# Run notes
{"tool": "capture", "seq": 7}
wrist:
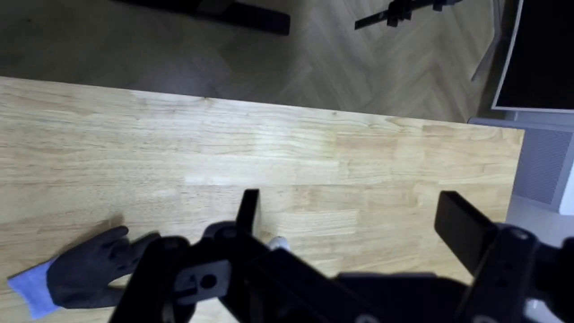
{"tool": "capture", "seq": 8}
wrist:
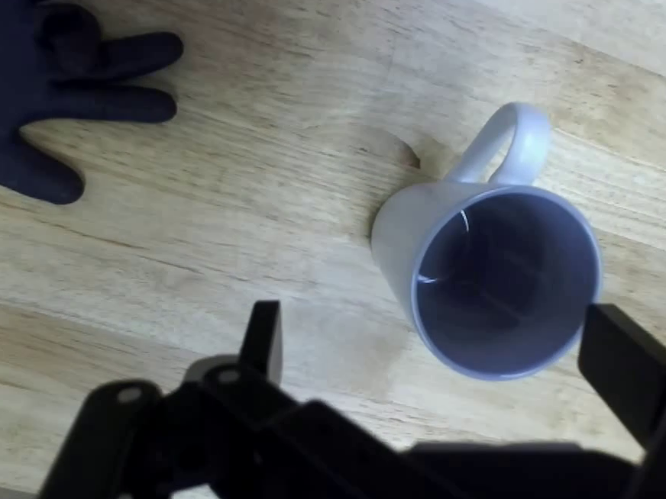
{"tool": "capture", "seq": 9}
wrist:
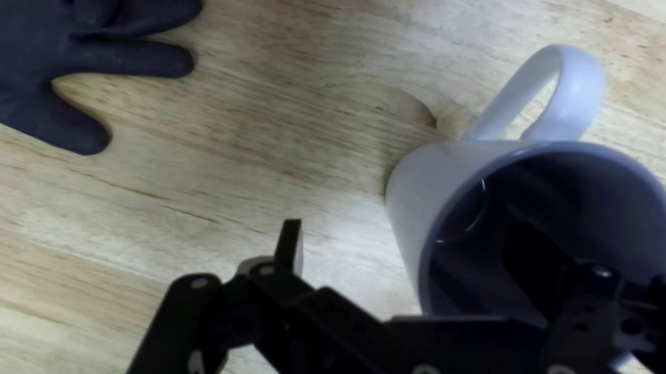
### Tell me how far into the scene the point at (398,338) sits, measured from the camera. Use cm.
About 7.9 centimeters

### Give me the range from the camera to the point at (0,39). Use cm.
About 21.0 centimeters

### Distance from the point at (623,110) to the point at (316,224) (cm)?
About 20.5 centimeters

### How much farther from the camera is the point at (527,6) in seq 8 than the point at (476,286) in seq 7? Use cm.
25.9 centimeters

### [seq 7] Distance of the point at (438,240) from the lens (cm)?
About 77.5 centimeters

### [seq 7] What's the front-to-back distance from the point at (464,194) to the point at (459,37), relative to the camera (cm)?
About 107.4 centimeters

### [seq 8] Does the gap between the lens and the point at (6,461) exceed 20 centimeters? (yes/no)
Yes

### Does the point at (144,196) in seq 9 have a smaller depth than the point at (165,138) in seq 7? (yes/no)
Yes

